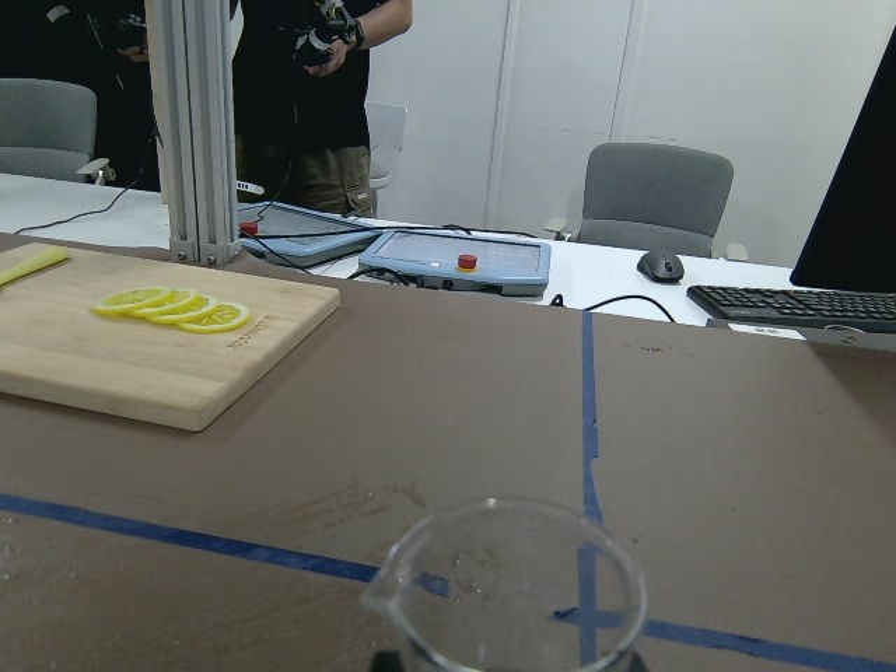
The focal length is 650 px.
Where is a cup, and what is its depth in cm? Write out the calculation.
Location: (501, 584)
Opposite edges: (368, 585), (643, 585)
Span in pixels = 643 − 368 = 275 px
Physical span ≈ 12.9 cm
Depth = focal length × physical span / span in pixels = 650 × 12.9 / 275 = 30.5 cm
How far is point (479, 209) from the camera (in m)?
2.54
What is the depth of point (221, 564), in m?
0.30
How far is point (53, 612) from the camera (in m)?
0.27
